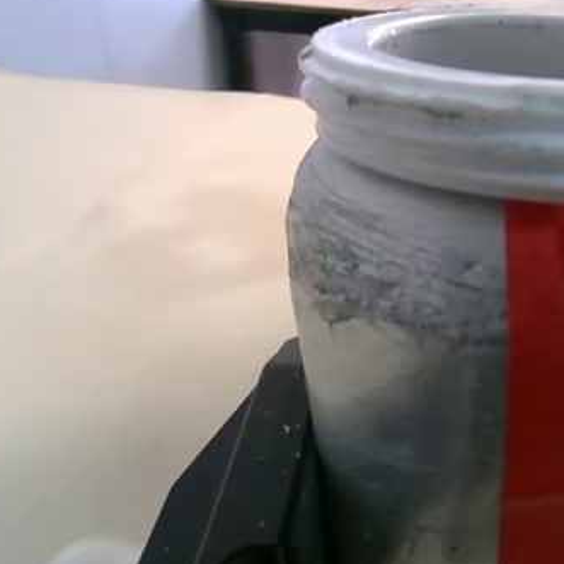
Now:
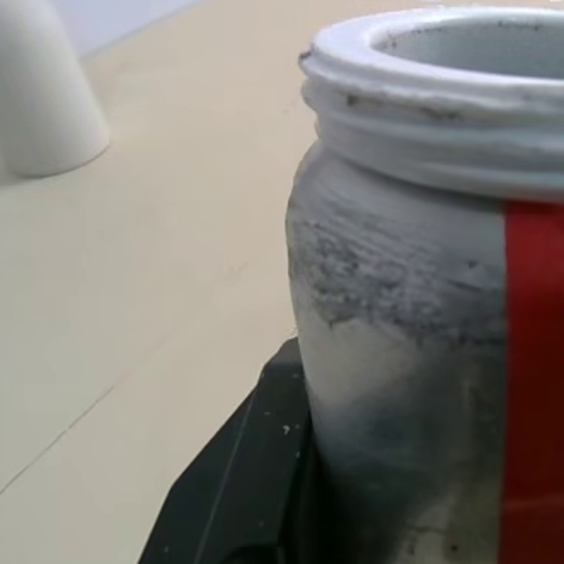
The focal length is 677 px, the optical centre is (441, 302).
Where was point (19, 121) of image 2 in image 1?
out of view
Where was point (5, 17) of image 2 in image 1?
out of view
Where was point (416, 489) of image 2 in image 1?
on the gripper
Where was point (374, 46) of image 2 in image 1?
on the gripper
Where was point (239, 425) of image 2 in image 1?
on the gripper
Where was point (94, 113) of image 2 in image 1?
out of view
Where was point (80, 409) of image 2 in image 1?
out of view
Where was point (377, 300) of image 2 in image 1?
moved
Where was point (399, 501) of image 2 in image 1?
on the gripper
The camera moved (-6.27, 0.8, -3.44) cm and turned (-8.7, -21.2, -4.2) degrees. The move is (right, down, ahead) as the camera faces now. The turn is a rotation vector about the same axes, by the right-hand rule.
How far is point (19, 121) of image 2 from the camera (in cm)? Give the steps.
Same point in image 1: out of view, so can't triangulate
Depth by eye: about 44.9 cm
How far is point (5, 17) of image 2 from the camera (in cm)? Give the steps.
Same point in image 1: out of view, so can't triangulate
Depth by eye: about 41.5 cm
